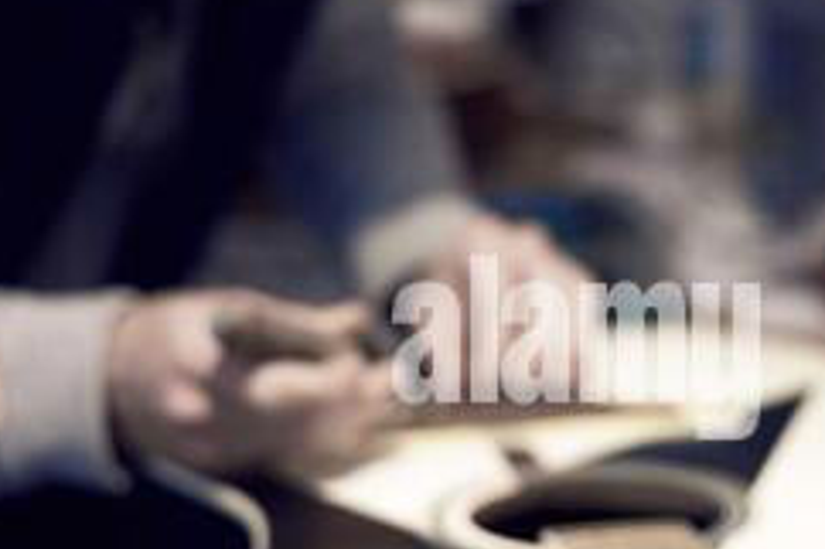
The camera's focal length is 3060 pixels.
How much length does the sound hole have? Use metres. A rough figure will do.
Answer: 0.1 metres
